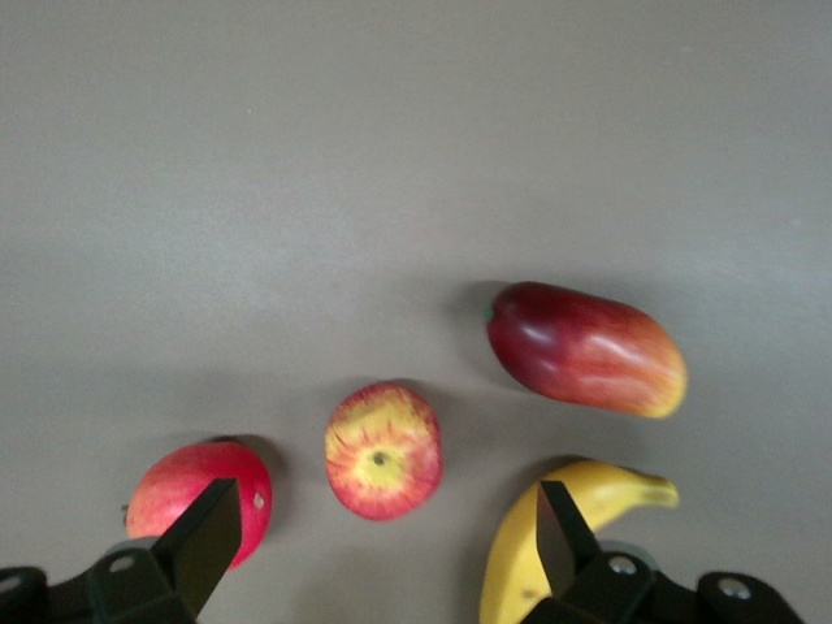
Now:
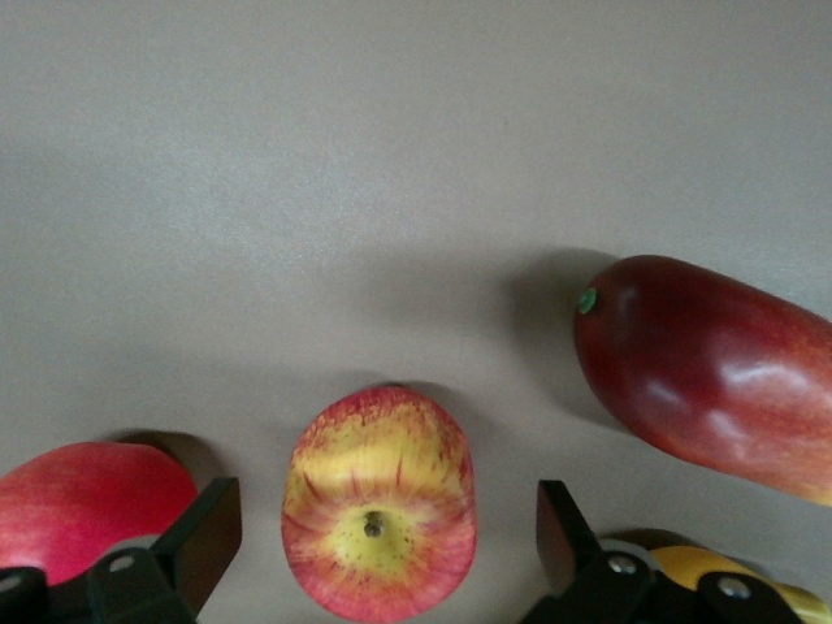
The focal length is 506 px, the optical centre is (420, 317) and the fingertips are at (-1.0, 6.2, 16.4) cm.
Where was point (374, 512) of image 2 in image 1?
[378, 452]
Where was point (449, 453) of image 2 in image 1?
[417, 412]
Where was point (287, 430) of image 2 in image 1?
[319, 423]
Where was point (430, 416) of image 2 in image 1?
[405, 394]
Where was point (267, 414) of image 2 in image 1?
[304, 414]
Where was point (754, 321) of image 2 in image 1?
[579, 313]
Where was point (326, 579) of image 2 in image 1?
[356, 494]
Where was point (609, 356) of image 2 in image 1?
[507, 345]
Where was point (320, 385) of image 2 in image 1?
[336, 390]
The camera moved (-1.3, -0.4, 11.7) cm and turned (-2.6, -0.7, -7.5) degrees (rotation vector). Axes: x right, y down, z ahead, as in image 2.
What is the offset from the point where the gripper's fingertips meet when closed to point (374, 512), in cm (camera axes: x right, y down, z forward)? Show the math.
Match in image 1: (378, 452)
Lens distortion: small
Corrected for the turn = (378, 452) rotated by (2.6, 0.7, 7.5) degrees = (369, 421)
Parallax in y = 421 - 512 = -91 px
Pixels from centre = 421 - 317 = 104 px
Depth = (focal length * move down - pixels from centre * move ahead) / parallax = (506 * (-0.4) - 104 * 11.7) / (-91) = (-202.4 - 1216.8) / (-91) = -1419.2 / (-91) = 15.6 cm
Right of the camera = (x - centre x) * depth / focal length = (374 - 420) * 15.6 / 506 = -1.4 cm
Down from the camera = (y - centre y) * depth / focal length = (512 - 317) * 15.6 / 506 = 6.0 cm
From the fingertips = (right, down, depth) - fingertips = (-1.4, 6.0, 15.6) - (-1.0, 6.2, 16.4) = (-0.4, -0.2, -0.8) cm
Between the fingers? yes
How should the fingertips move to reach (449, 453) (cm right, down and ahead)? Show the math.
Match in image 1: (417, 412)
Lens distortion: small
Corrected for the turn = (417, 412) rotated by (2.6, 0.7, 7.5) degrees = (412, 388)
Parallax in y = 388 - 453 = -65 px
Pixels from centre = 388 - 317 = 71 px
Depth = (focal length * move down - pixels from centre * move ahead) / parallax = (506 * (-0.4) - 71 * 11.7) / (-65) = (-202.4 - 830.7) / (-65) = -1033.1 / (-65) = 15.9 cm
Right of the camera = (x - centre x) * depth / focal length = (449 - 420) * 15.9 / 506 = 0.9 cm
Down from the camera = (y - centre y) * depth / focal length = (453 - 317) * 15.9 / 506 = 4.3 cm
From the fingertips = (right, down, depth) - fingertips = (0.9, 4.3, 15.9) - (-1.0, 6.2, 16.4) = (1.9, -1.9, -0.5) cm
Between the fingers? no
